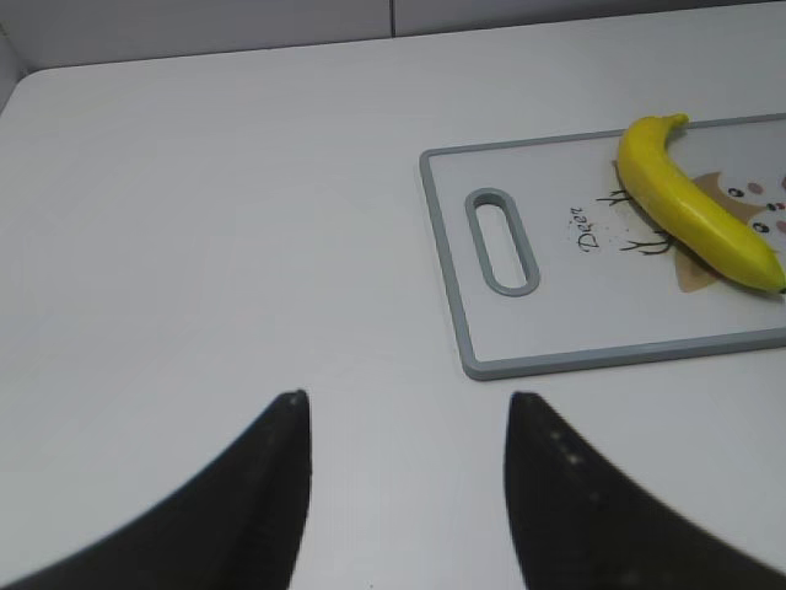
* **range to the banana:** 42 centimetres
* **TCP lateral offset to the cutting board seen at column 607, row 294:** 14 centimetres to the right
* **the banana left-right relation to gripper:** right
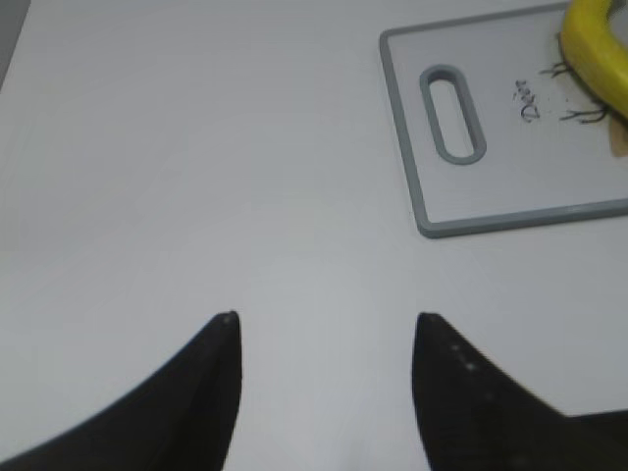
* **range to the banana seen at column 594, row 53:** 38 centimetres
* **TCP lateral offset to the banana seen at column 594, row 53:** 21 centimetres to the right
